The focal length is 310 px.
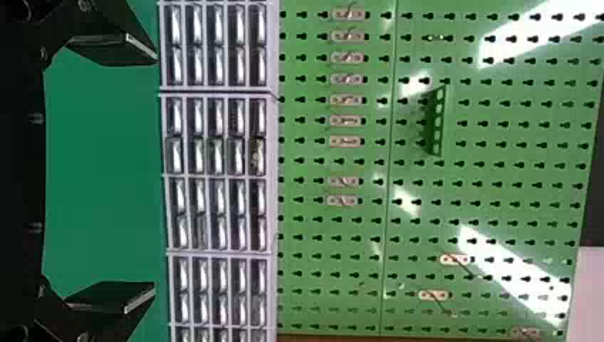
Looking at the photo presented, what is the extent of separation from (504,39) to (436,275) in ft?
1.984

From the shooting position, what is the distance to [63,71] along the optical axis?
407 millimetres

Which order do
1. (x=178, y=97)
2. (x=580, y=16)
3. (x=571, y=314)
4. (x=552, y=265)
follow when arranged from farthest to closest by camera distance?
(x=571, y=314) > (x=552, y=265) > (x=580, y=16) > (x=178, y=97)

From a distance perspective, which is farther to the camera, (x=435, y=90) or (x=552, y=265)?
(x=552, y=265)

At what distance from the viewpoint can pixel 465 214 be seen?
0.777 meters

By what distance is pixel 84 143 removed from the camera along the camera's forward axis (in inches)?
17.36

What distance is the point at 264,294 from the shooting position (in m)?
0.651

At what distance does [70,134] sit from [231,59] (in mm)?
310

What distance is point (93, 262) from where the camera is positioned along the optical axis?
45.2 centimetres

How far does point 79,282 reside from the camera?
0.424 m

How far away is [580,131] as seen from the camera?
2.427 ft

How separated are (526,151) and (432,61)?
12.70 inches

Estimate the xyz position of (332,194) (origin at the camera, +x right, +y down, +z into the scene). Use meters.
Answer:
(0.074, 0.052, 0.780)

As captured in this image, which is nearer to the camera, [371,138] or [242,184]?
[242,184]

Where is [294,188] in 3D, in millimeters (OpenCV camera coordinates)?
(-23, 38, 783)

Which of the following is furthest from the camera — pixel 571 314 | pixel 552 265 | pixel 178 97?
pixel 571 314

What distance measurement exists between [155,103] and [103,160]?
0.177m

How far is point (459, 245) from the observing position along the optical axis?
787 millimetres

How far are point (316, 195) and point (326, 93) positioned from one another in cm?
25.5

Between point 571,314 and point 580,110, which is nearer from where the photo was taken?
point 580,110

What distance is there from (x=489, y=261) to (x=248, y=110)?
72.0cm

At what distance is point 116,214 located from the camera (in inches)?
19.73

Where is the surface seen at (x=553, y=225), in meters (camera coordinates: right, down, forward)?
(0.640, 0.133, 0.779)
